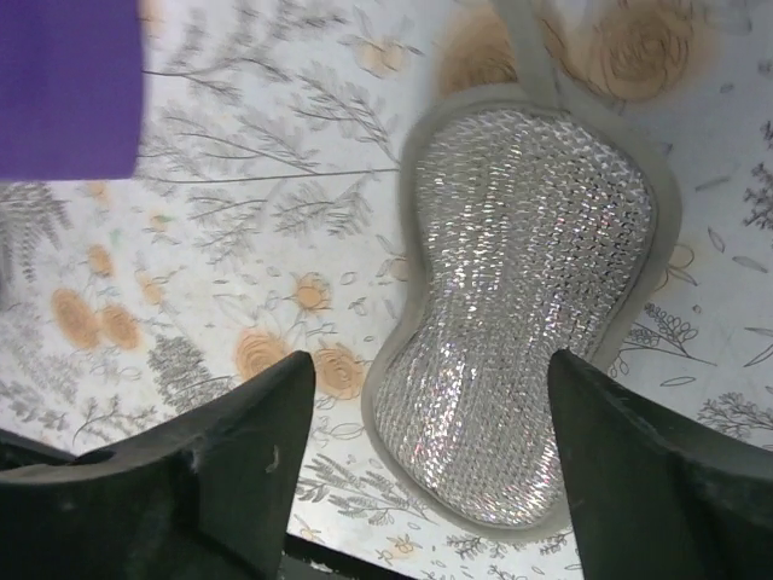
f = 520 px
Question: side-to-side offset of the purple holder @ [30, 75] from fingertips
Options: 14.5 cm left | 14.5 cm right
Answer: 14.5 cm left

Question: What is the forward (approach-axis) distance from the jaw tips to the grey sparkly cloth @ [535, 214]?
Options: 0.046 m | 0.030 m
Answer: 0.046 m

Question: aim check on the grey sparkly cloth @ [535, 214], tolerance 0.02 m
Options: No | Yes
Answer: No

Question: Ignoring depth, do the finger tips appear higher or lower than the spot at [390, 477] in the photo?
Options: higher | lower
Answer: higher

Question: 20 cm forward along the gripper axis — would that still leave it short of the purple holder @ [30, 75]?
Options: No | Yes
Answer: No

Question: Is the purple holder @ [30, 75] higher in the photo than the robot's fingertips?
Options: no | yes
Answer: yes

